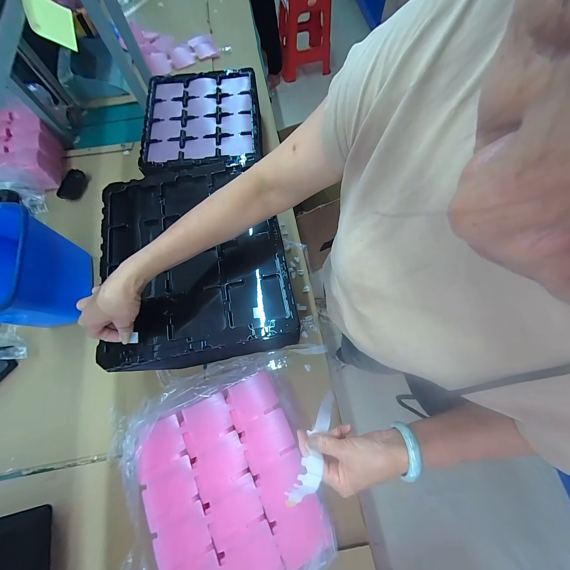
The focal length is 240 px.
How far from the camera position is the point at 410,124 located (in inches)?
8.01

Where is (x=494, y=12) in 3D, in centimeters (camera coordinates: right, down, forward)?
(13.6, -17.8, 15.9)

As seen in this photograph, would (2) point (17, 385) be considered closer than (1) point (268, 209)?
No

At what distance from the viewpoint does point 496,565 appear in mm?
1125

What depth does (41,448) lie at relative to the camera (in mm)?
583

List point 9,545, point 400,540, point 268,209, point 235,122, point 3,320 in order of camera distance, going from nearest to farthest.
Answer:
point 268,209 → point 9,545 → point 3,320 → point 235,122 → point 400,540

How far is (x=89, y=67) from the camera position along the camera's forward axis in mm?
991

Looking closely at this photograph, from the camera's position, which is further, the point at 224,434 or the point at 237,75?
the point at 237,75

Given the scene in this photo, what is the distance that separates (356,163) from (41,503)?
93.3 cm

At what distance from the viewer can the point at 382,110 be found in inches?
8.22

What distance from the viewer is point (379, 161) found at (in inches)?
8.96

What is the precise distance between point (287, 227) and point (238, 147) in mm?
260

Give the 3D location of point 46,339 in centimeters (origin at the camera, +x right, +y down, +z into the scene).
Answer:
(-65.6, 14.9, 67.2)

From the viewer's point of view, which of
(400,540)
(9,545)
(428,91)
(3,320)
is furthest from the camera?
(400,540)

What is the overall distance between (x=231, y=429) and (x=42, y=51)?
1328mm

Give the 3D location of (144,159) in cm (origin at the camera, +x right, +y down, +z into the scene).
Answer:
(-39.2, -35.1, 68.1)

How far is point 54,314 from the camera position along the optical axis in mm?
599

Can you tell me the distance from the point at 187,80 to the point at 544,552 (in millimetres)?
2494

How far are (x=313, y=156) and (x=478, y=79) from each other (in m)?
0.157

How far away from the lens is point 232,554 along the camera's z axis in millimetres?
444

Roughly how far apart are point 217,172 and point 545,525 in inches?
85.07

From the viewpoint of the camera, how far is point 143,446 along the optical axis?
0.488m

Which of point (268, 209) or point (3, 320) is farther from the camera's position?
point (3, 320)
